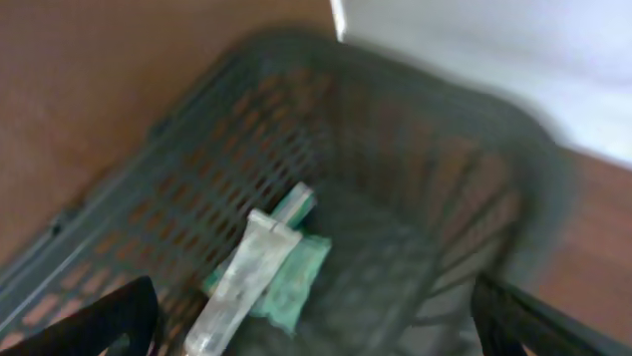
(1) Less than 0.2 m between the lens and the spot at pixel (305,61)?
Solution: No
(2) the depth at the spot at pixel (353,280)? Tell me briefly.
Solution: Roughly 0.428 m from the viewpoint.
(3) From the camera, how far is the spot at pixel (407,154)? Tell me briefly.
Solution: 0.314 m.
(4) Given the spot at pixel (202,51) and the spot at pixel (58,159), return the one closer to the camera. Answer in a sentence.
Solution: The spot at pixel (58,159) is in front.
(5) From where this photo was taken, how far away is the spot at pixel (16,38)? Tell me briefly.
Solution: Depth: 0.252 m.
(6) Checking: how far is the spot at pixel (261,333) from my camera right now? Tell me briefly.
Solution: About 0.427 m.
